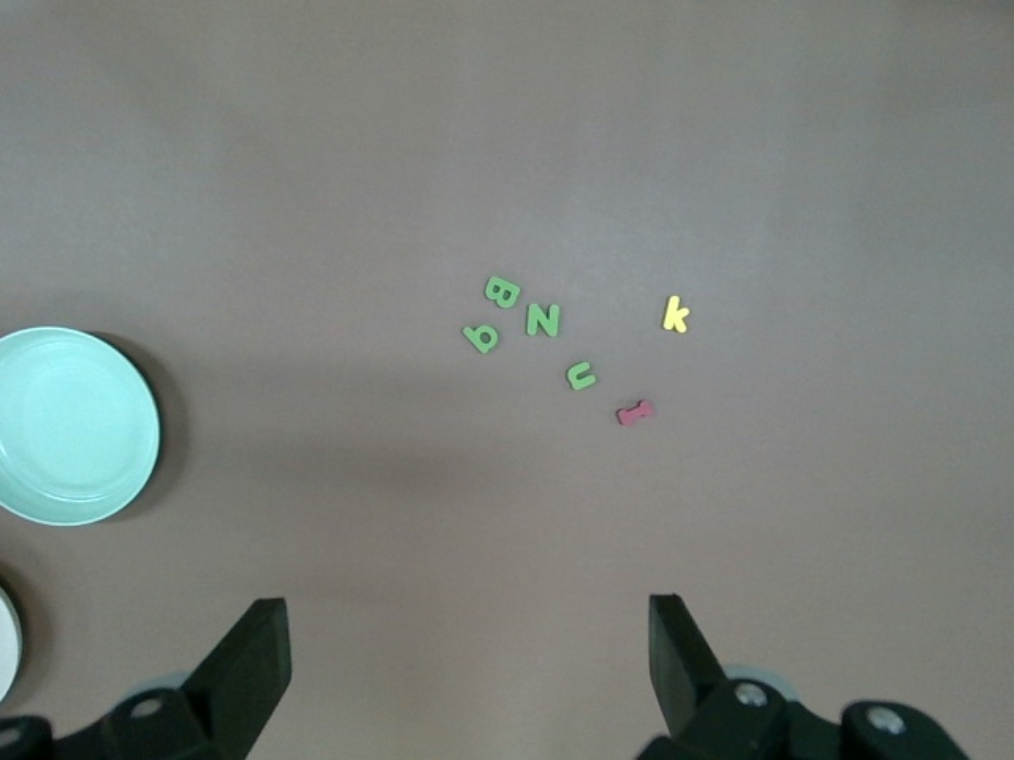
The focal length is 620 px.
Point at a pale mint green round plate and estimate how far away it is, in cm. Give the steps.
Pixel: (80, 412)
Opposite edges: (80, 331), (80, 524)
Size in the image = 524 - 331 = 193 px
True size ≈ 19.4 cm
Distance from the camera = focal length × true size / size in the image = 620 × 19.4 / 193 = 62.3 cm
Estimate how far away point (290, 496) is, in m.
0.631
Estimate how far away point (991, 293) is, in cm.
60.0
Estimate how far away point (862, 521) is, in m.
0.629
